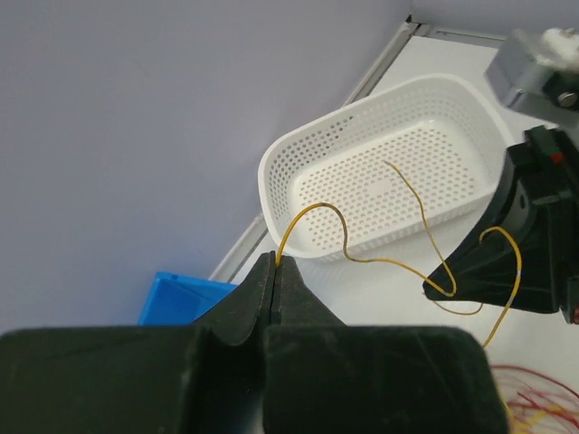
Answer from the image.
Q1. What's the camera depth reading for the point at (519, 206)? Round it. Tell me briefly.
A1. The point at (519, 206) is at a depth of 19 cm.

Q2. Which is closer: the point at (223, 202), the point at (563, 126)? Answer in a sentence.
A2. The nearer to the camera, of the point at (223, 202) and the point at (563, 126), is the point at (563, 126).

Q3. What depth would a depth sensor at the camera report for the point at (91, 15)? Round it. Answer in a sentence.
A3. The estimated depth of the point at (91, 15) from the camera is 35 cm.

Q4. For this image, determine the depth of the point at (463, 184). Round it. Answer in a sentence.
A4. The range from the camera to the point at (463, 184) is 54 cm.

Q5. Tell me the distance from the viewpoint to the point at (431, 27). Round it. Tell me briefly.
A5. The depth of the point at (431, 27) is 74 cm.

Q6. Could you tell me how far apart the point at (563, 126) and the point at (431, 27) really are? Round it. Answer in a sentence.
A6. The distance separating the point at (563, 126) and the point at (431, 27) is roughly 71 cm.

Q7. The point at (560, 217) — depth? Round it. Answer in a sentence.
A7. By my estimate, the point at (560, 217) is 18 cm from the camera.

